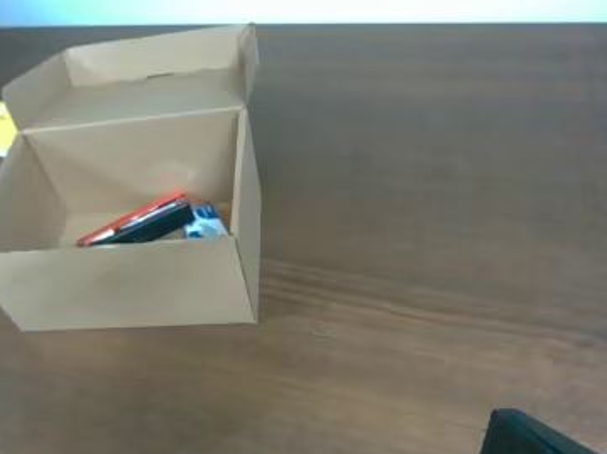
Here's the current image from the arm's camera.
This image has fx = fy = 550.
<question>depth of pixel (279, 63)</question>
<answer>roughly 651 millimetres</answer>
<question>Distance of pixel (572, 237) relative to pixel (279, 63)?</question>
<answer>roughly 368 millimetres</answer>
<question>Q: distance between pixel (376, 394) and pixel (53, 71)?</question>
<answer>roughly 411 millimetres</answer>
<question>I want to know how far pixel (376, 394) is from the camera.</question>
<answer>roughly 368 millimetres</answer>
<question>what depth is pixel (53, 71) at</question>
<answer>roughly 502 millimetres</answer>
